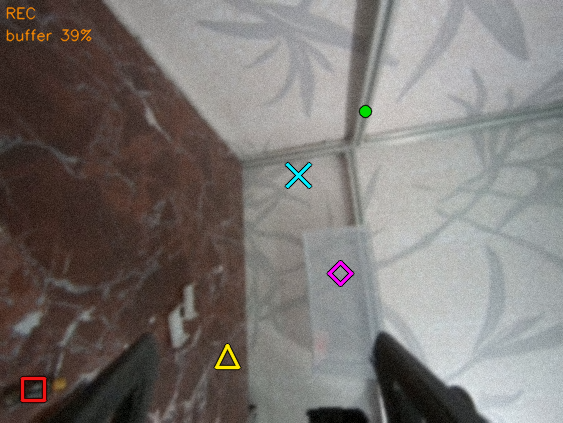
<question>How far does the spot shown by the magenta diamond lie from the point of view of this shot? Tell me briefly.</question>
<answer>About 698 mm from the camera.</answer>
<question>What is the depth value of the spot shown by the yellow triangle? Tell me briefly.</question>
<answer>I'd say 562 mm.</answer>
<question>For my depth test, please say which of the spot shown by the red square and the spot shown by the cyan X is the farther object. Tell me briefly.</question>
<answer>the spot shown by the cyan X</answer>
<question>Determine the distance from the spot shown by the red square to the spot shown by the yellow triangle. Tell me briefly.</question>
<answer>I get 428 mm.</answer>
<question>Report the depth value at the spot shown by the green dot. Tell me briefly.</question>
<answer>Maybe 604 mm.</answer>
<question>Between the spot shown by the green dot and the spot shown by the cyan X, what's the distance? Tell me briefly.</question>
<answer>approx 289 mm</answer>
